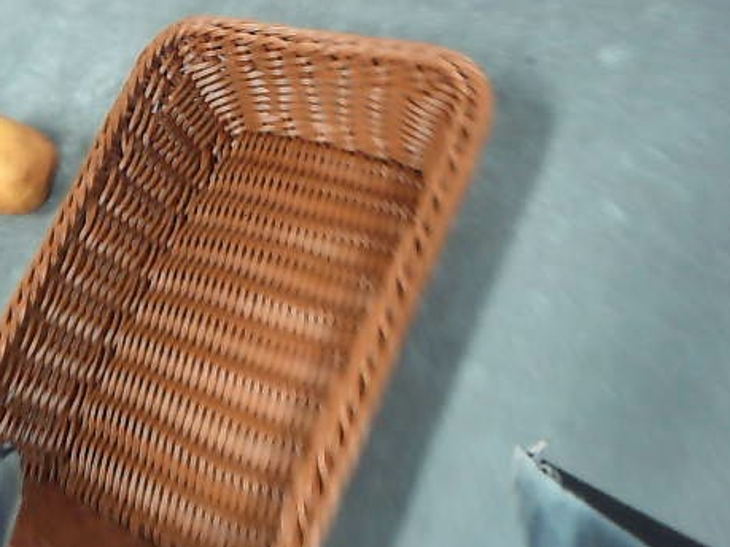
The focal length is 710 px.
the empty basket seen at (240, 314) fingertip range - 24.3 cm.
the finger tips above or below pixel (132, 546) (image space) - Above.
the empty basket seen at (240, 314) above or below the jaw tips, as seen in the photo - Above.
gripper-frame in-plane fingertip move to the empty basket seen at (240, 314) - Left by 2.1 cm, down by 5.7 cm.
